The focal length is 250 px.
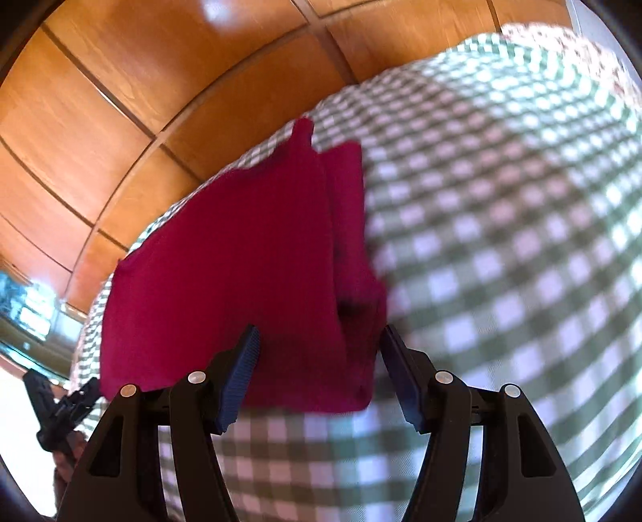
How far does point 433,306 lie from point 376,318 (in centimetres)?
3.1

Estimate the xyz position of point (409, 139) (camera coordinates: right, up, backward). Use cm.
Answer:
(8.6, 12.2, -20.1)

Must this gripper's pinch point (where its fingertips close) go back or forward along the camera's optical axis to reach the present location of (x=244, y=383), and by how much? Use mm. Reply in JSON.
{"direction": "back", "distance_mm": 35}

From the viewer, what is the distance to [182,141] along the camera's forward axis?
40.7 centimetres

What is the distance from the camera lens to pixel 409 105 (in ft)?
0.75

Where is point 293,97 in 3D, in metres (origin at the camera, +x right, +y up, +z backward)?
(-0.049, 0.318, -0.381)

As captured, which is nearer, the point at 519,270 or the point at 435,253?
the point at 519,270

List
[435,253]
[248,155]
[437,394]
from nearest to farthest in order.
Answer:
[437,394], [435,253], [248,155]

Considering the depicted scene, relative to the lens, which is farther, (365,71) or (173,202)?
(173,202)

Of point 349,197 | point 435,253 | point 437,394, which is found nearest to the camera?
point 437,394

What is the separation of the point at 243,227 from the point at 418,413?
0.609 feet

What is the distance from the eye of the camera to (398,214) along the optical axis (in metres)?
0.16

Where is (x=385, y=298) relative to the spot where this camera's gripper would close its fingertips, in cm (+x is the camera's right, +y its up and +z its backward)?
(3.6, 1.9, -0.5)

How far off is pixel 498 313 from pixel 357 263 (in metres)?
0.09

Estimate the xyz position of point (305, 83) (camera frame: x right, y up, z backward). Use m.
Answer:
(-0.025, 0.338, -0.362)

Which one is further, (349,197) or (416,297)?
(349,197)

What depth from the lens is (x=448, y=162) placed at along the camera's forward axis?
0.548ft

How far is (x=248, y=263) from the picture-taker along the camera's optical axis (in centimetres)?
17.9

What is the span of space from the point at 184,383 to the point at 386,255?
0.422ft

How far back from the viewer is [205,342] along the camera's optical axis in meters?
0.17

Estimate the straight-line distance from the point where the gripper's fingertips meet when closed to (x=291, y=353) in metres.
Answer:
0.02

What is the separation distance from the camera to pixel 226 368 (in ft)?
0.28

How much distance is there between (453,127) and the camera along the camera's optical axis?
0.18 metres

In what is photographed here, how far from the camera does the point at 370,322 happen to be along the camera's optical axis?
0.13m

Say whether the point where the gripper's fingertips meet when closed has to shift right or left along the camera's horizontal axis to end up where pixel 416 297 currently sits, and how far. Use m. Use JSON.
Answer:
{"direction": "right", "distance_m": 0.052}

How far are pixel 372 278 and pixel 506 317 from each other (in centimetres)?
7.9

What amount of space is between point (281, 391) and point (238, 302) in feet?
0.23
